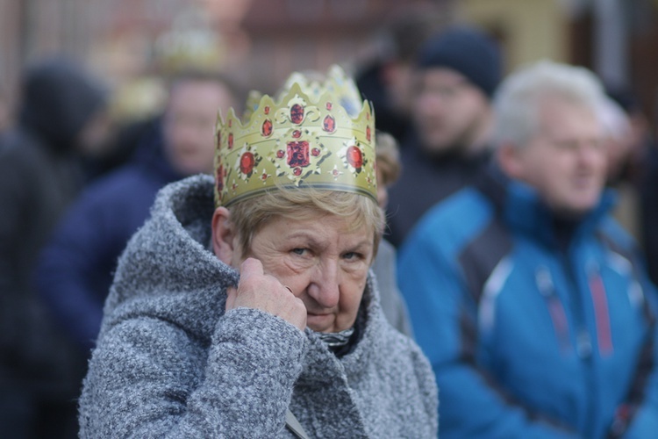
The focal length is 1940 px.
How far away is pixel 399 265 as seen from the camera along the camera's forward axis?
7836mm

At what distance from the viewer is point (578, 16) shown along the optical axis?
926 inches

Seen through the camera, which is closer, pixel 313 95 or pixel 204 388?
pixel 204 388

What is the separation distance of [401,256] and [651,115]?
12659mm

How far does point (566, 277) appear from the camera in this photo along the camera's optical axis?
24.7 feet

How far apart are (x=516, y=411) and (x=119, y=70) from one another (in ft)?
235

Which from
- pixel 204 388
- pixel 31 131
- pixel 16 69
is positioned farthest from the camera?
pixel 16 69

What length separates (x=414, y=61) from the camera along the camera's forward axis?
440 inches

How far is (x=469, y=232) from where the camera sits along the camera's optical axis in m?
7.50

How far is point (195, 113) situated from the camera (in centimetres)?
909

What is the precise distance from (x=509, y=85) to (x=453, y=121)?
1135 millimetres

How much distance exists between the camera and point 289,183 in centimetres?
445

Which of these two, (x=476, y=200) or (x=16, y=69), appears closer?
(x=476, y=200)

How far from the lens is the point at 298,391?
15.0ft

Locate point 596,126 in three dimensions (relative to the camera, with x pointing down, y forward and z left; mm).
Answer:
(-375, 7867, -1084)

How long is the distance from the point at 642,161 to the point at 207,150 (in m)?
4.94

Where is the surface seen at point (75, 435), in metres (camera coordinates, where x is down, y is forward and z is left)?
(1.05, 9.45, 1.24)

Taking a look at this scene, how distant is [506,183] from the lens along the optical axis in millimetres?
7766

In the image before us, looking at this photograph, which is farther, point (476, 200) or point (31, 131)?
point (31, 131)

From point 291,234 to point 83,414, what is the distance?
631mm

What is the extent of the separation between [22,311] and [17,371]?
31cm

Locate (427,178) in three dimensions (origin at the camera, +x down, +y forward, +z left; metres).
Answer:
(-0.20, 9.48, -0.48)

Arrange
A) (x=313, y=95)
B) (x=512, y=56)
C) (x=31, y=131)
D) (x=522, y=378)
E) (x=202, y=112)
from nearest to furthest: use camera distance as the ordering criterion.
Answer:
(x=313, y=95), (x=522, y=378), (x=202, y=112), (x=31, y=131), (x=512, y=56)
